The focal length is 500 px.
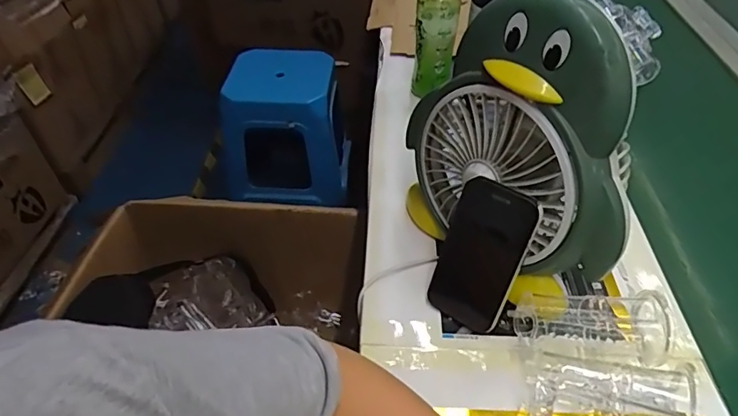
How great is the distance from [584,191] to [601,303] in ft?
0.408

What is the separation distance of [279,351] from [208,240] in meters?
0.552

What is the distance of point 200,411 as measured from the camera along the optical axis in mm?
257

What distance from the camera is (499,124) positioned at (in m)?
0.465

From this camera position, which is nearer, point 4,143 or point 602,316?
point 602,316

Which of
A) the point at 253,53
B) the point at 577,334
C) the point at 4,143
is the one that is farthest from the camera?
the point at 253,53

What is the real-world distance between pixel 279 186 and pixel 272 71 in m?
0.342

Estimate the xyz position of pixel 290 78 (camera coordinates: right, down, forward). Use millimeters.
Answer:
(-223, -365, 1425)

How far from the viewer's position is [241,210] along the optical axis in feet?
2.744

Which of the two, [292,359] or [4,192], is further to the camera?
[4,192]

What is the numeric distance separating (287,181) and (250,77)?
0.323 m

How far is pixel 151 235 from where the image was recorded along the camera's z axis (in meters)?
0.854

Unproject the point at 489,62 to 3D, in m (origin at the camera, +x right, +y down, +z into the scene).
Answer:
(0.108, -0.131, 0.452)

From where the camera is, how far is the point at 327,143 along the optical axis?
146.0cm

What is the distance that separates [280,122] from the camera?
4.557 feet

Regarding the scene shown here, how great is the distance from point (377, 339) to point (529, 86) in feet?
0.930

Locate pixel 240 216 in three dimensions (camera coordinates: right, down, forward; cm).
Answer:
(-21.6, 1.5, 84.3)

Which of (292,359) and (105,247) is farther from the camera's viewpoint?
(105,247)

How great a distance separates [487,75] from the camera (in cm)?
46.1

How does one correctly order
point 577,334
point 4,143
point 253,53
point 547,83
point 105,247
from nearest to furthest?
point 547,83
point 577,334
point 105,247
point 4,143
point 253,53

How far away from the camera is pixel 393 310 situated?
0.538m

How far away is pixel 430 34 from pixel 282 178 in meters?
0.865

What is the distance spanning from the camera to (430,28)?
2.466 ft
